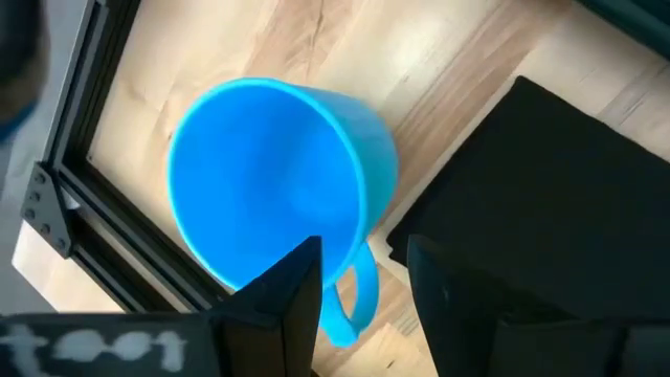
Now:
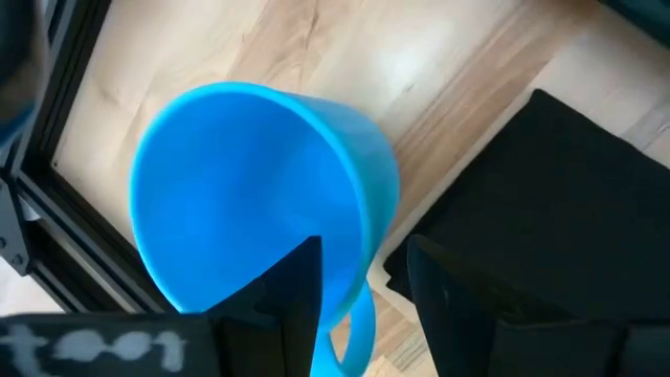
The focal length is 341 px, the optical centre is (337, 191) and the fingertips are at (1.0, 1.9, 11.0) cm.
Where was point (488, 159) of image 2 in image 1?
[477, 142]
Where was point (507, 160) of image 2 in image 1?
[494, 141]
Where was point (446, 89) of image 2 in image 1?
[438, 79]
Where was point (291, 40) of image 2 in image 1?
[299, 39]
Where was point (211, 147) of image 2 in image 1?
[233, 134]
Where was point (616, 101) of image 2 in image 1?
[590, 84]
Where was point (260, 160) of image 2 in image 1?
[274, 147]
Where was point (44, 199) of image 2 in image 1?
[83, 189]
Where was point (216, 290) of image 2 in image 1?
[246, 264]
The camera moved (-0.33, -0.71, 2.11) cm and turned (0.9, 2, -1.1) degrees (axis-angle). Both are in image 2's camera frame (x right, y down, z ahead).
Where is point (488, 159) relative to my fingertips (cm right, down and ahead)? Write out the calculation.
Match in image 1: (477, 142)
Lens distortion: small
Without the rotation = (477, 142) rotated by (-0.9, -2, 1.1) degrees = (464, 151)
Parallax in x = 464 - 488 = -24 px
Pixels from centre = 464 - 337 = 127 px
Depth = (focal length × move right - pixels from centre × move ahead) / parallax = (341 × (-0.33) - 127 × 2.11) / (-24) = (-112.53 - 267.97) / (-24) = -380.5 / (-24) = 15.9 cm
Right of the camera = (x - centre x) × depth / focal length = (488 - 337) × 15.9 / 341 = 7.0 cm
Down from the camera = (y - centre y) × depth / focal length = (159 - 191) × 15.9 / 341 = -1.5 cm
From the fingertips = (right, down, depth) - fingertips = (7.0, -1.5, 15.9) - (1.0, 1.9, 11.0) = (6.0, -3.4, 4.9) cm
Between the fingers? no
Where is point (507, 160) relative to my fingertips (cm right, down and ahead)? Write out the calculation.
Match in image 1: (494, 141)
Lens distortion: small
Without the rotation = (494, 141) rotated by (-0.9, -2, 1.1) degrees = (480, 150)
Parallax in x = 480 - 507 = -27 px
Pixels from centre = 480 - 337 = 143 px
Depth = (focal length × move right - pixels from centre × move ahead) / parallax = (341 × (-0.33) - 143 × 2.11) / (-27) = (-112.53 - 301.73) / (-27) = -414.26 / (-27) = 15.3 cm
Right of the camera = (x - centre x) × depth / focal length = (507 - 337) × 15.3 / 341 = 7.6 cm
Down from the camera = (y - centre y) × depth / focal length = (160 - 191) × 15.3 / 341 = -1.4 cm
From the fingertips = (right, down, depth) - fingertips = (7.6, -1.4, 15.3) - (1.0, 1.9, 11.0) = (6.6, -3.3, 4.3) cm
Between the fingers? no
